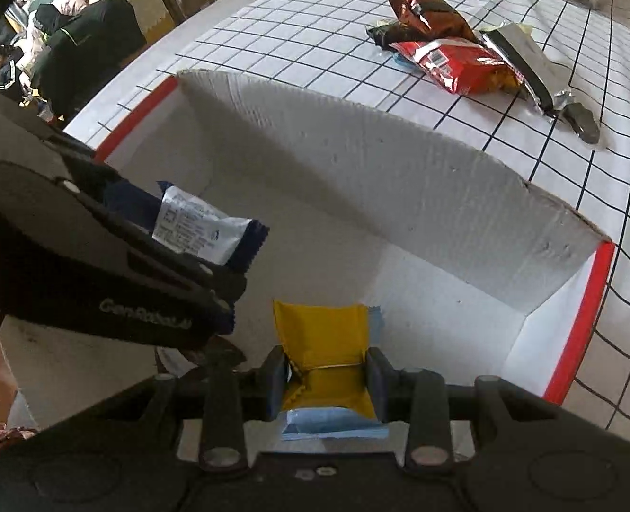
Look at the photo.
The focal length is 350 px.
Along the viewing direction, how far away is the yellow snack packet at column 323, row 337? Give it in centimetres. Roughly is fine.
I'd say 14 centimetres.
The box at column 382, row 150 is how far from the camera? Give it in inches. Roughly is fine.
It's roughly 7 inches from the lens.
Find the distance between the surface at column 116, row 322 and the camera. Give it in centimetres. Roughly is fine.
Somewhere near 8 centimetres.
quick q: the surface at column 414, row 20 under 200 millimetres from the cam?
No.
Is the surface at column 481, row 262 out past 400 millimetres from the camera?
No.
